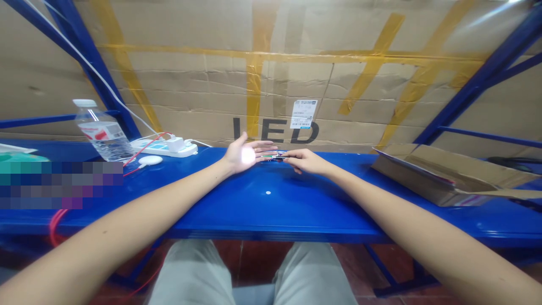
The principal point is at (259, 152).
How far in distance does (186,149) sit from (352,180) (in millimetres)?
501

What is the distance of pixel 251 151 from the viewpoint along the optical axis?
36.3 cm

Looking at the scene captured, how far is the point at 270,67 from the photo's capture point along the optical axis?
0.39 m

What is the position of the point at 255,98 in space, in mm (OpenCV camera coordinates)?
(-15, -242, 447)

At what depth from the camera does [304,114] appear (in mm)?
475

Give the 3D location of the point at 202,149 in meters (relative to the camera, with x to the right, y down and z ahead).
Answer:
(-0.233, -0.018, 0.533)

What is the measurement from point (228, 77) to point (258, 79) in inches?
3.56

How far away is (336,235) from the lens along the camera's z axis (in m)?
0.44

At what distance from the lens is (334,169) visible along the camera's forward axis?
28.7 cm

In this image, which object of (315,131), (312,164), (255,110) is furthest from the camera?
(315,131)

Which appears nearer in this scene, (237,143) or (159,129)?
(237,143)

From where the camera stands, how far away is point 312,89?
1.384ft

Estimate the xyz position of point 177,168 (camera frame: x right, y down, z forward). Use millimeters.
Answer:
(-299, 74, 481)

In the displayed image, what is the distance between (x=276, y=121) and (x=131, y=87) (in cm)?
48.5

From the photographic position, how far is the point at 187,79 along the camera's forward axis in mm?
408

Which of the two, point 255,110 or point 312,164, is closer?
point 312,164

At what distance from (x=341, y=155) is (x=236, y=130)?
0.46m

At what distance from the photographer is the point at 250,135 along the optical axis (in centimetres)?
53.7

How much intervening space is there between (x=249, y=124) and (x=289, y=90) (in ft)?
0.65

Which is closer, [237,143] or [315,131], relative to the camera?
[237,143]

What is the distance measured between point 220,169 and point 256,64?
1.336ft

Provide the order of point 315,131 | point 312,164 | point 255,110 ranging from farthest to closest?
1. point 315,131
2. point 255,110
3. point 312,164

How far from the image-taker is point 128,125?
49.2cm
